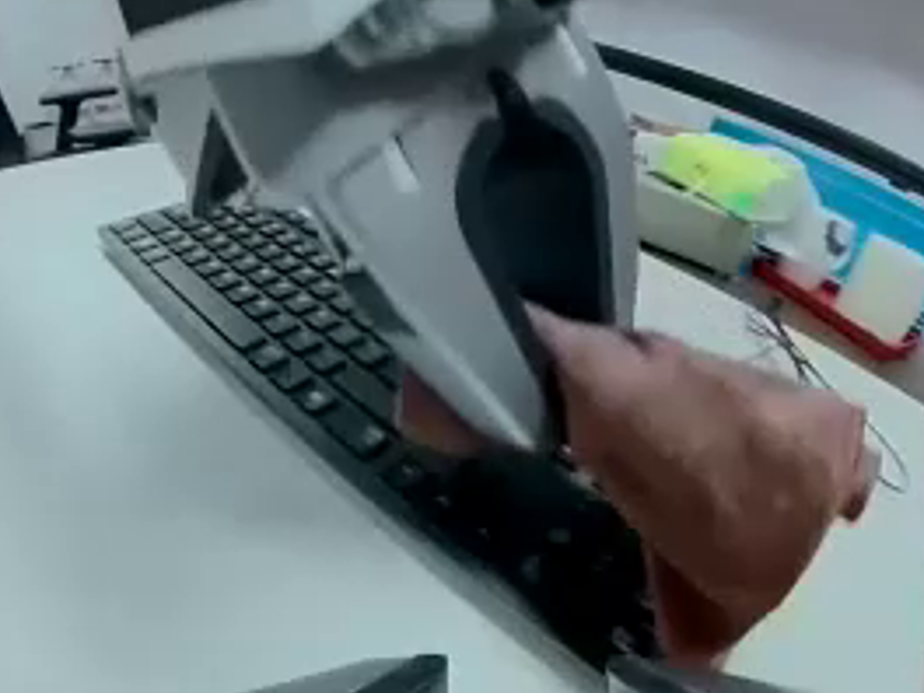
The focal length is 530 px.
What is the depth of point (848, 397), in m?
0.377
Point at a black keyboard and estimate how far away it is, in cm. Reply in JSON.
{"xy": [253, 295], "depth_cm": 26.0}
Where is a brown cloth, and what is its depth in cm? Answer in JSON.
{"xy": [729, 470], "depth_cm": 11.8}
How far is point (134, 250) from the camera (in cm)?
27.4
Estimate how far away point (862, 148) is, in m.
1.211
